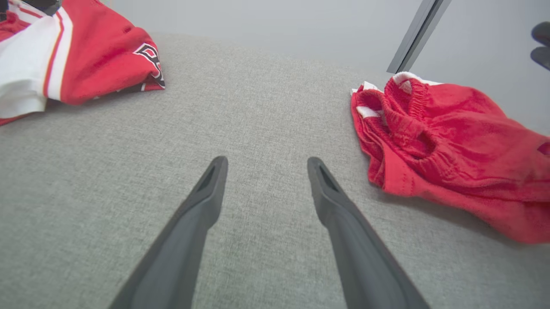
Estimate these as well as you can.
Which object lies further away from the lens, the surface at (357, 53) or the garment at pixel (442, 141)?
The surface at (357, 53).
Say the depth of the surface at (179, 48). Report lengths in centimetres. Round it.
About 32 cm.
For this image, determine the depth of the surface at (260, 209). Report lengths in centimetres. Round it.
About 15 cm.
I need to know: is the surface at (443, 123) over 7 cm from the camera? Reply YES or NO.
YES.
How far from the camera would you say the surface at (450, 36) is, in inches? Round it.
About 21 in.
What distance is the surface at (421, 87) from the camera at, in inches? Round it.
About 8 in.
